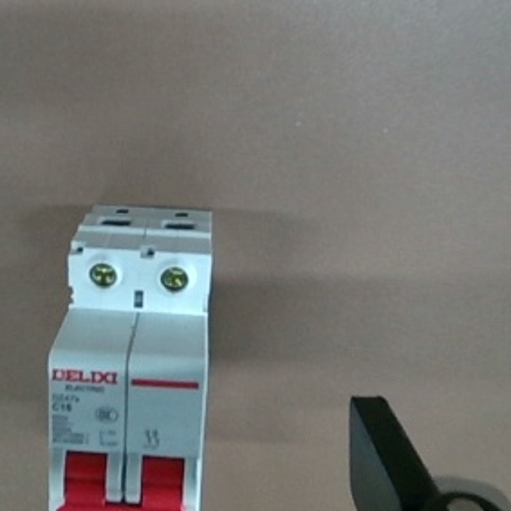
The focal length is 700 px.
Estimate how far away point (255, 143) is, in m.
0.212
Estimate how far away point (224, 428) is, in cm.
23.5
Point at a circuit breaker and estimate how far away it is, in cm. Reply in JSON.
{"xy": [132, 399], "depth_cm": 16.0}
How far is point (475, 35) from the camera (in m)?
0.202
